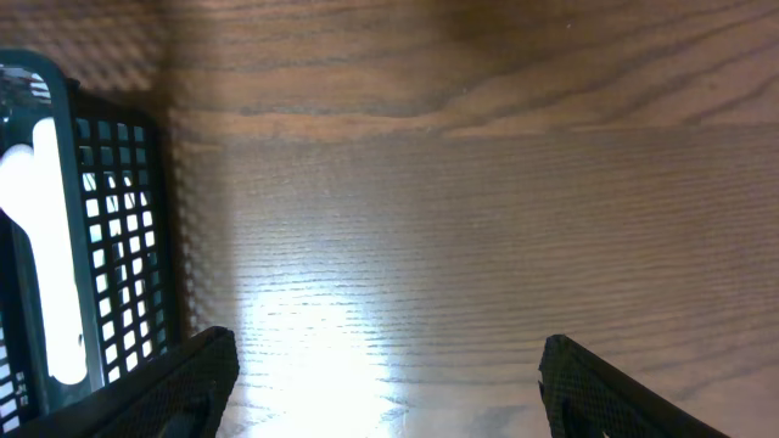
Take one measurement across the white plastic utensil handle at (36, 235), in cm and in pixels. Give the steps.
True size ≈ 15.4 cm
Edge pixels: (24, 145), (56, 378)
Size in pixels = sqrt((56 - 24)^2 + (378 - 145)^2) = 235 px
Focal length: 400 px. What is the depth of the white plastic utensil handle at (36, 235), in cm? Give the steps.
Depth = focal length * true size / size in pixels = 400 * 15.4 / 235 = 26.2 cm
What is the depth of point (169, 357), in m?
0.072
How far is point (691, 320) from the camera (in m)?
0.249
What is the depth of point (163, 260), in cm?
24.5
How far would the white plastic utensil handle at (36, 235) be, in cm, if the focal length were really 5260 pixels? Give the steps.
Depth = focal length * true size / size in pixels = 5260 * 15.4 / 235 = 344.7 cm
